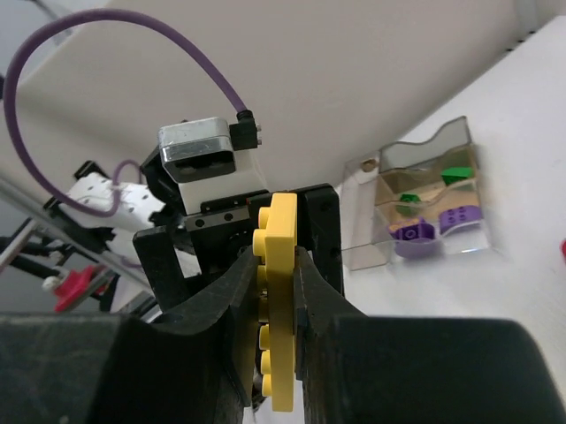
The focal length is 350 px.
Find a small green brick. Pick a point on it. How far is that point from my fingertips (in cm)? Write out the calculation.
Where the fingertips would meet: at (277, 254), depth ~ 14.9 cm
Small green brick: at (455, 174), depth ~ 55.9 cm
Ahead = object depth - fingertip depth = 55.9 - 14.9 = 41.0 cm
Right of the fingertips ~ 27.2 cm
Down from the fingertips ~ -7.6 cm
Distance = sqrt(ahead**2 + right**2 + down**2) = sqrt(41.0**2 + 27.2**2 + (-7.6)**2) = 49.8 cm
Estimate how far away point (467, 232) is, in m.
0.51
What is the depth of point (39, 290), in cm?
224.2
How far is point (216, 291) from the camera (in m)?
0.09
